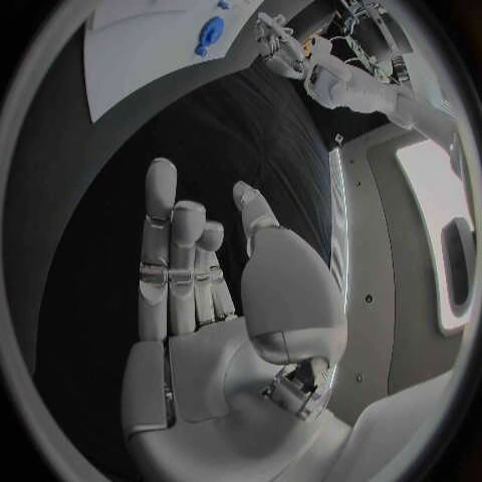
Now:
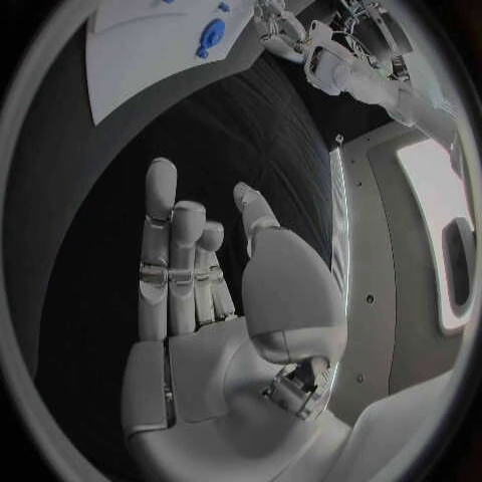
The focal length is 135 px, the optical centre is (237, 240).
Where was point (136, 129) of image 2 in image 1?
[135, 127]
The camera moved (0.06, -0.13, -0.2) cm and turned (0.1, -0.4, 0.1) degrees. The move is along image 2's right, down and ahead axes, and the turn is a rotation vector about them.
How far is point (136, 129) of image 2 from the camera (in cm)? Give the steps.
Same point in image 1: (135, 127)
Lens distortion: too large to triangulate
Depth by eye ≈ 20.4 cm
